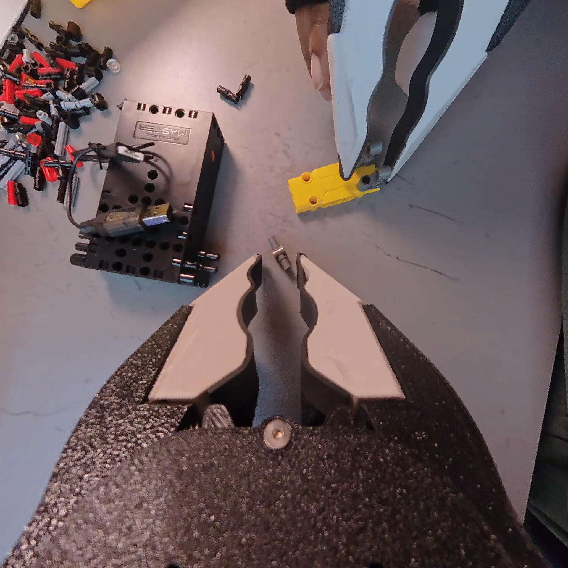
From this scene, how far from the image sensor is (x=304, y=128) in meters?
0.17

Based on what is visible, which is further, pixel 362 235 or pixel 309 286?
pixel 362 235

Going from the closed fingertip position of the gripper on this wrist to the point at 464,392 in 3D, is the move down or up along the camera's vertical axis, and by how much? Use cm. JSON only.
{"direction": "down", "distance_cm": 8.0}

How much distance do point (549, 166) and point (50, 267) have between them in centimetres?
33.8

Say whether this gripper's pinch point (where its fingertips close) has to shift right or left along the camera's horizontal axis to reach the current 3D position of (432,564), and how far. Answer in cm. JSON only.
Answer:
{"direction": "right", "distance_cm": 2.3}

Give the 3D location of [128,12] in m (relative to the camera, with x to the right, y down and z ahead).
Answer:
(-0.117, -0.204, 0.179)

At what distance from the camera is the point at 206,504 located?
4.2cm

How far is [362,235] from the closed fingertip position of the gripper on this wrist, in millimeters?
55

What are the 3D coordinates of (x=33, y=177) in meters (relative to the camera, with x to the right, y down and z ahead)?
(-0.177, -0.075, 0.168)

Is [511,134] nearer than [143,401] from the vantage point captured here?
No

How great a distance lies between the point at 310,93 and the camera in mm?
167

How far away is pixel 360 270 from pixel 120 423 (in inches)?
5.45

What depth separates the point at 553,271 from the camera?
149 mm

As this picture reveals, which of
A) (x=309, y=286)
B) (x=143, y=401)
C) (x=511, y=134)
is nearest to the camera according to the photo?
(x=143, y=401)

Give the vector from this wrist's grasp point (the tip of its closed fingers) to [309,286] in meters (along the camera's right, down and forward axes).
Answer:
(0.011, 0.016, -0.045)

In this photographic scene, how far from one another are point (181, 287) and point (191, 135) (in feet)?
0.31

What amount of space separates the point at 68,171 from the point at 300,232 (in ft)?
0.55

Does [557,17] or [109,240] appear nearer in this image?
[109,240]

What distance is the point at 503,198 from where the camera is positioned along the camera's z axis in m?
0.15

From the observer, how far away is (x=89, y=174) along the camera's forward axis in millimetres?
167

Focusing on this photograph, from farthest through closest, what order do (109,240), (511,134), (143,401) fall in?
1. (511,134)
2. (109,240)
3. (143,401)

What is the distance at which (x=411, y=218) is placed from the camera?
0.16 metres

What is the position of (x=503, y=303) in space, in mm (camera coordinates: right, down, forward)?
(137, 12, 149)

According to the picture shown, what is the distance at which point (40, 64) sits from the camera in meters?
0.17

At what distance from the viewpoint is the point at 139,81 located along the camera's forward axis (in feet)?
0.57

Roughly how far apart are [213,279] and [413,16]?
234 millimetres

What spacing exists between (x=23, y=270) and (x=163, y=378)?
175 millimetres
